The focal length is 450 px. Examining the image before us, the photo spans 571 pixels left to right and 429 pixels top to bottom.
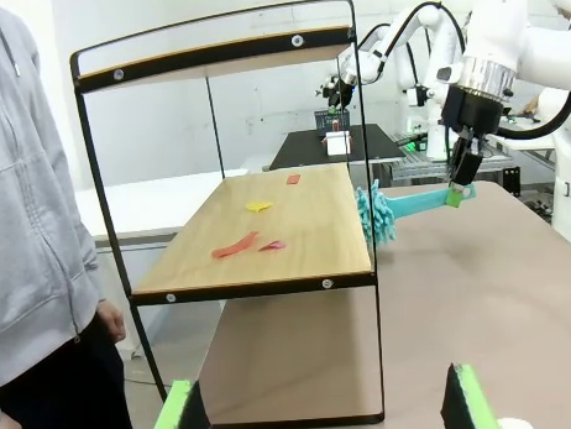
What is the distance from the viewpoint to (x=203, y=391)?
465 mm

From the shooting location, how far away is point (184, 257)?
414 mm

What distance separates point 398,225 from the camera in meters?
0.858

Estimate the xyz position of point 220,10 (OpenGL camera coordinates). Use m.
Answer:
(-0.514, 1.635, -3.309)

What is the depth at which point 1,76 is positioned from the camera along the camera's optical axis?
0.488 metres

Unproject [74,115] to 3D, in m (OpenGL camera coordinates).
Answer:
(-0.937, 0.455, -1.823)

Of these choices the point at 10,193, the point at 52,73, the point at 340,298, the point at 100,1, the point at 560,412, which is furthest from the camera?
the point at 100,1

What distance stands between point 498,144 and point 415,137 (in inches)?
18.65

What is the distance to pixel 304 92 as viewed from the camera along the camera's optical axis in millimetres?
3491

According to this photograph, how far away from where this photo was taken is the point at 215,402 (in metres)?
0.444

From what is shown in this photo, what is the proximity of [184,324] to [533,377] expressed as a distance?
7.082 ft

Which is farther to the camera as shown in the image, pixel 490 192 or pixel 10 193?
pixel 490 192

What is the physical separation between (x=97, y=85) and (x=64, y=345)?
0.463 meters

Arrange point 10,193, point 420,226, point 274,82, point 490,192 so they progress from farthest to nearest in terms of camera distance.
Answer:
point 274,82 > point 490,192 > point 420,226 > point 10,193

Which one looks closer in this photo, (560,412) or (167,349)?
(560,412)

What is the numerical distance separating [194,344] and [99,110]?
50.26 inches

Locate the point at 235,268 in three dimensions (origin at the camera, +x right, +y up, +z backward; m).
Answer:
(-0.042, -0.045, -0.374)

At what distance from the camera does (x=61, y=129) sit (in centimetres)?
179.7

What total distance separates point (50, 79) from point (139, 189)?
2.507 ft

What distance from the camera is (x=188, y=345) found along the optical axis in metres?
2.139

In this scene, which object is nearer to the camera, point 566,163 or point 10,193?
point 10,193

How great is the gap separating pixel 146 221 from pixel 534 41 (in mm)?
968

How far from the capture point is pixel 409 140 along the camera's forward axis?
2412 millimetres
